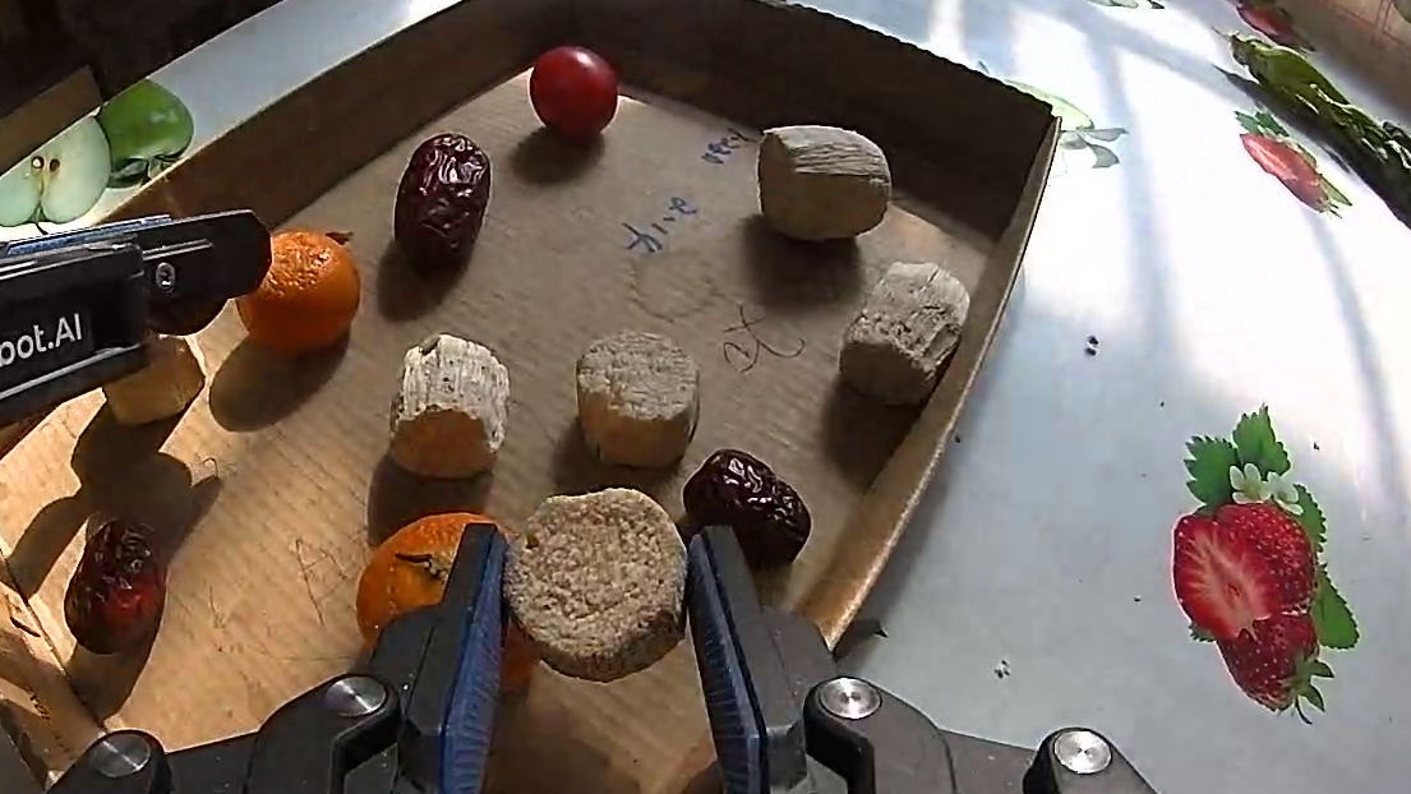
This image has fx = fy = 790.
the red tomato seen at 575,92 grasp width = 3.2 cm.
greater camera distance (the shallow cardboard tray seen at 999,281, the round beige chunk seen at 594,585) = The shallow cardboard tray.
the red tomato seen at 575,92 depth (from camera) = 24.4 cm.
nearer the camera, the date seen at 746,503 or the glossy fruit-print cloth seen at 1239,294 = The date.
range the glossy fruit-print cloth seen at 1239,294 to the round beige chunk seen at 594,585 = 25.5 cm.
